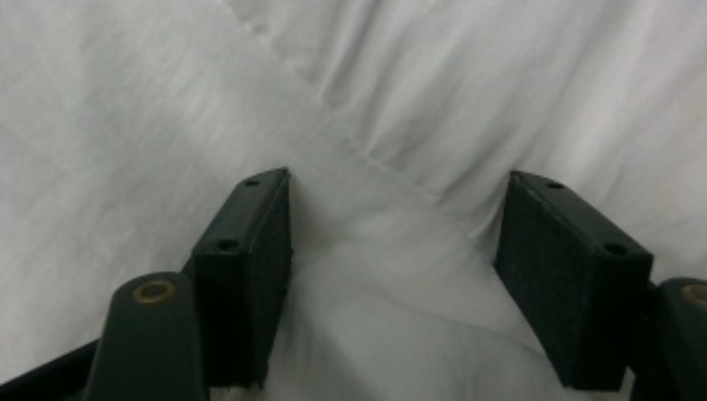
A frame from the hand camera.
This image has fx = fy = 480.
Q1. Tell which is farther away: the surface at column 5, row 150 or the surface at column 664, row 222.
A1. the surface at column 5, row 150

Q2. Camera-to-surface at column 246, row 62 range? A rough figure will do.
A2. around 155 mm

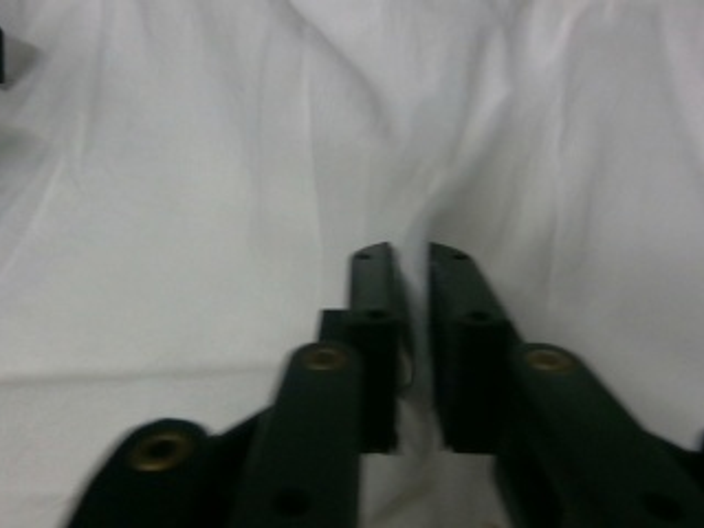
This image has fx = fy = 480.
Q3. Tell which is farther away: the surface at column 271, row 205 or the surface at column 425, row 498.
A3. the surface at column 271, row 205

Q4. Camera-to-surface at column 454, row 295 range? A rough figure will do.
A4. around 84 mm

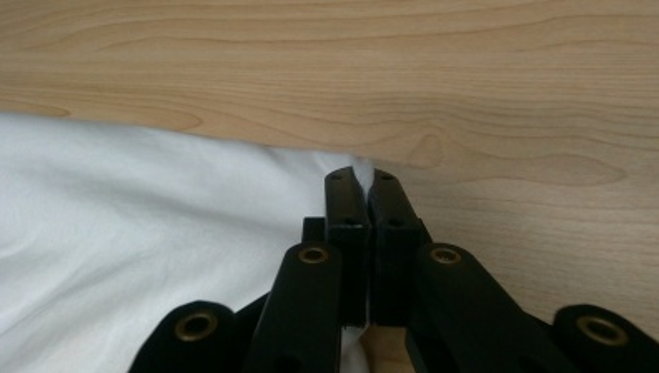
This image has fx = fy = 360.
Q5. Tell which is farther away: the surface at column 290, row 293 or the surface at column 237, row 157.
A5. the surface at column 237, row 157

Q6. Camera-to-surface at column 445, row 192 range? A rough figure will do.
A6. around 123 mm

